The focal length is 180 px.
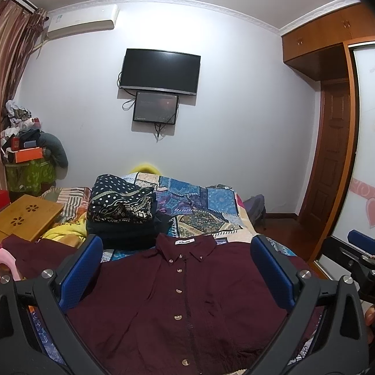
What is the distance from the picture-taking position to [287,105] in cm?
174.0

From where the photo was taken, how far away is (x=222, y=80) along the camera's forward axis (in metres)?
1.550

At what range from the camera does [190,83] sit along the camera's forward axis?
1.455 meters

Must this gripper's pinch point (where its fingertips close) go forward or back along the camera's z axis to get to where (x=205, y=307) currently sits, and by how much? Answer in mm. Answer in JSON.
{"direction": "forward", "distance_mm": 138}

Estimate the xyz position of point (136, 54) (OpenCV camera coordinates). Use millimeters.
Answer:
(-455, -1257, 1270)

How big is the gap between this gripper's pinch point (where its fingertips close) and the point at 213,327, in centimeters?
21.8

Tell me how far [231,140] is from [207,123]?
1.051ft

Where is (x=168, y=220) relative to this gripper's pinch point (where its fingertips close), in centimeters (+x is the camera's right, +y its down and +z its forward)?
(-6.2, 9.0, 52.2)

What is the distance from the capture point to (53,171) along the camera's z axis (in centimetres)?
142.7

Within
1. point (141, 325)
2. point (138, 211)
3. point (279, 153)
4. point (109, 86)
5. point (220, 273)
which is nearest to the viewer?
point (141, 325)

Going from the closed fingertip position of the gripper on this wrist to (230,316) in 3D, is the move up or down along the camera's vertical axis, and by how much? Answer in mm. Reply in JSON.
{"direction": "down", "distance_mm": 190}

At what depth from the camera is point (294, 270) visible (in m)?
0.072

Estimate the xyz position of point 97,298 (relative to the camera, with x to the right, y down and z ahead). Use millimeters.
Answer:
(-190, 240, 291)

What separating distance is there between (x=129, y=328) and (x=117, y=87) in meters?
1.785

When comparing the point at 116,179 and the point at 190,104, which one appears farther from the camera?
the point at 190,104

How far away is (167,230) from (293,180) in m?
2.098

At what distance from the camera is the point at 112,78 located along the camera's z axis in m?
1.372

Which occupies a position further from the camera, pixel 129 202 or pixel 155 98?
pixel 155 98

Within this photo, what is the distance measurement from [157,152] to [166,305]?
1540 millimetres

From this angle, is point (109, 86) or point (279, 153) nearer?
point (109, 86)

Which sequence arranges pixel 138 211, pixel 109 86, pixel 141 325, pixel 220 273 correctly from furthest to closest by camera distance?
pixel 109 86 → pixel 138 211 → pixel 220 273 → pixel 141 325

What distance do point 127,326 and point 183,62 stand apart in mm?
1822

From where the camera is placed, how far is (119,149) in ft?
5.286

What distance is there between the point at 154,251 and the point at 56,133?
173.3 cm

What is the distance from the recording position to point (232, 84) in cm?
157.8

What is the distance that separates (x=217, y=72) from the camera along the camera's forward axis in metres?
1.513

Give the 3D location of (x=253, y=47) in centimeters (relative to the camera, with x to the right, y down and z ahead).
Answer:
(78.9, -159.9, 145.4)
